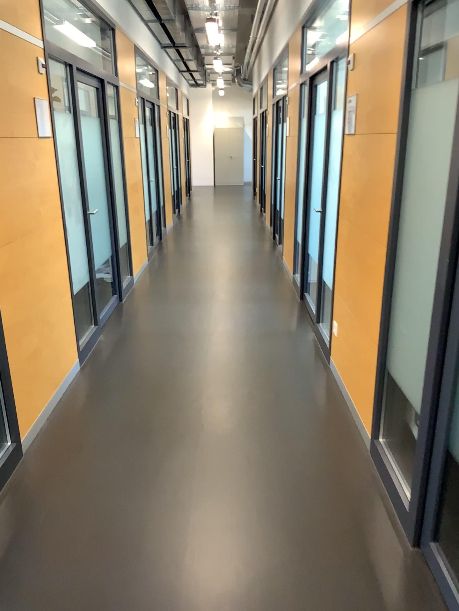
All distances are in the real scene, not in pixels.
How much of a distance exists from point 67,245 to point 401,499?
2.43m

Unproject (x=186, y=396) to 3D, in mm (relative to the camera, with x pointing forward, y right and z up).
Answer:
(3217, -266, -617)

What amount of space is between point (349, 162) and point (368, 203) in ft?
1.60

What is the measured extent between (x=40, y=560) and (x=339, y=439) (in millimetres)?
1554

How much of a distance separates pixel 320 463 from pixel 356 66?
217 cm

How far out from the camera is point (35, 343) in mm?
2766

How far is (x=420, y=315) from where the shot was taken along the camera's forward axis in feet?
6.43

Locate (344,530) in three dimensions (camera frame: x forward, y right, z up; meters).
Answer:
(2.12, 0.48, -0.96)

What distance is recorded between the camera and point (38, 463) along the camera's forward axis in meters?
2.55

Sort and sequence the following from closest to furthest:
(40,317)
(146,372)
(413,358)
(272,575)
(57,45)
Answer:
(272,575)
(413,358)
(40,317)
(57,45)
(146,372)

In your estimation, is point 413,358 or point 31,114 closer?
point 413,358

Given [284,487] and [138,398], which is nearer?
[284,487]

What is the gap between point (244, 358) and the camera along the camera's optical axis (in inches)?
149

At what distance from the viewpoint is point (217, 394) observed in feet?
10.6

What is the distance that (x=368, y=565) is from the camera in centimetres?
193

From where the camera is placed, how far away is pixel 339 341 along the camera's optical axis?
3.30 metres

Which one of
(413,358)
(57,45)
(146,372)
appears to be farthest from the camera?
(146,372)

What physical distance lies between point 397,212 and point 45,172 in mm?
1892

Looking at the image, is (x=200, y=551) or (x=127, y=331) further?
(x=127, y=331)

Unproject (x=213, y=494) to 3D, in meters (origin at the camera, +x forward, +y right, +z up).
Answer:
(2.34, -0.07, -0.90)

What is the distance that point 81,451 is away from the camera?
8.72ft

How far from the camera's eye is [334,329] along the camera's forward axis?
11.0 feet

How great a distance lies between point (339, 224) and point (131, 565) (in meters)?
2.31
